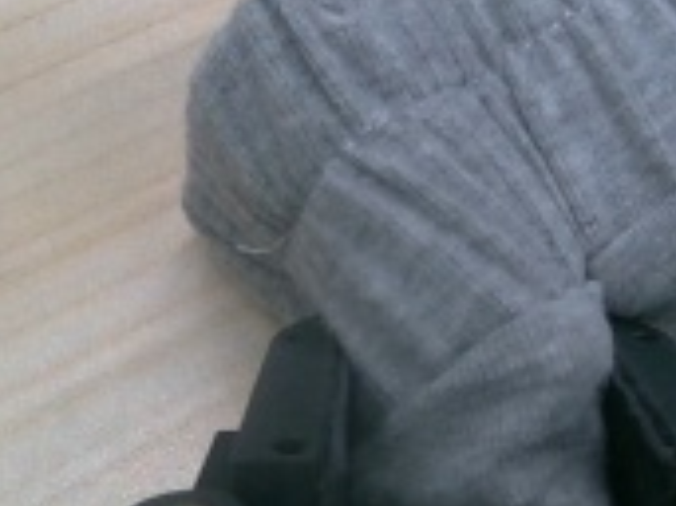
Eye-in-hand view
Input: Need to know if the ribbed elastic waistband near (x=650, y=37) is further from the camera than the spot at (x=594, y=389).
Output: yes
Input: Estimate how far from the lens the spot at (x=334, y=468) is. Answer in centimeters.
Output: about 8 cm
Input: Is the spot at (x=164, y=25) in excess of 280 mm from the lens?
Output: no
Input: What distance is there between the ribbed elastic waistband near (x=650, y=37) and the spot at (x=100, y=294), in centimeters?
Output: about 8 cm
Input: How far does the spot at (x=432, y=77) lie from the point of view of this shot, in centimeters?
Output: about 10 cm
